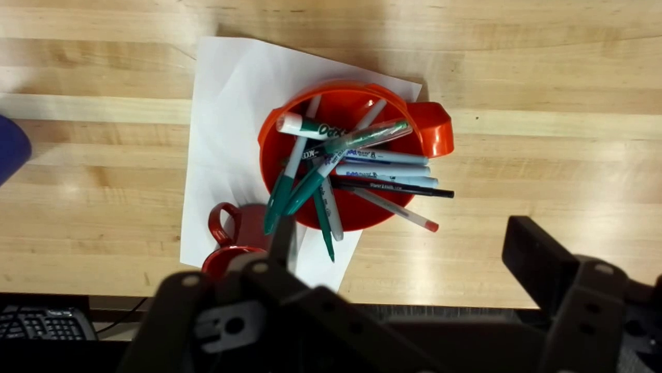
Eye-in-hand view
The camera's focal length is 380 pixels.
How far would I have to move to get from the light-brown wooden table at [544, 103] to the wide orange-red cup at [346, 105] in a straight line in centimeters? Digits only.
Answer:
19.2
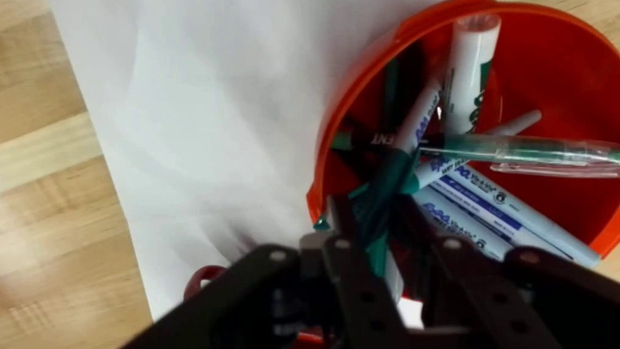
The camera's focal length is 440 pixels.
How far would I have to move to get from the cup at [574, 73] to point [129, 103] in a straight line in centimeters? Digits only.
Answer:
22.1
